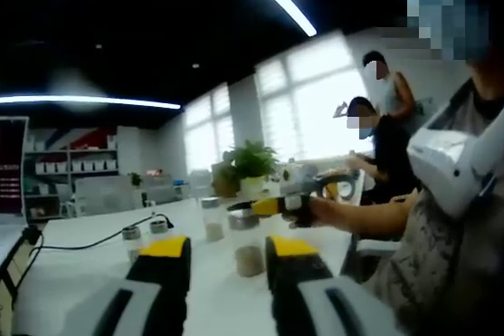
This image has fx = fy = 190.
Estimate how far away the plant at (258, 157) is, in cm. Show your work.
Actual size ~ 26.7 cm
Edge pixels: (234, 160), (274, 156)
Size in the image = sqrt((274 - 234)**2 + (160 - 156)**2) = 40 px
Distance from the camera = focal length * actual size / size in the image = 190 * 26.7 / 40 = 126.8 cm
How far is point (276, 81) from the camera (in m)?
2.846
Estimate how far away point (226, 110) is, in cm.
368.8
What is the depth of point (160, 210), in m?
1.049
